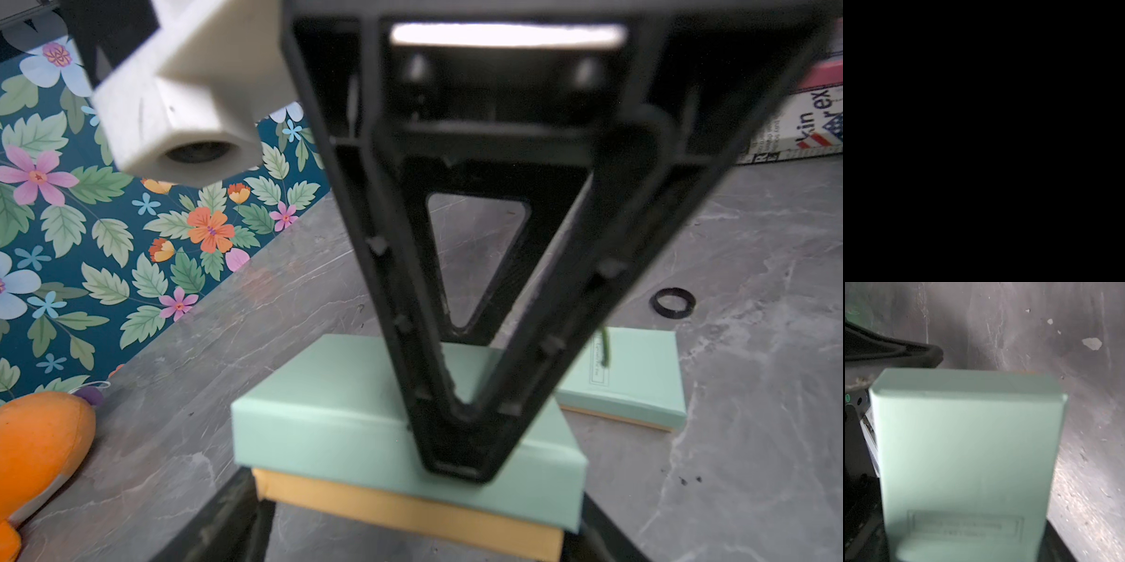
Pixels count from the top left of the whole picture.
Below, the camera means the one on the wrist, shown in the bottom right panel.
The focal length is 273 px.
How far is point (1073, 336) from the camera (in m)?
0.21
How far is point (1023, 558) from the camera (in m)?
0.09
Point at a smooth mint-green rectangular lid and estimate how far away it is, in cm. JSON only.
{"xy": [967, 448], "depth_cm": 8.0}
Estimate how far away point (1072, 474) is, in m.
0.21
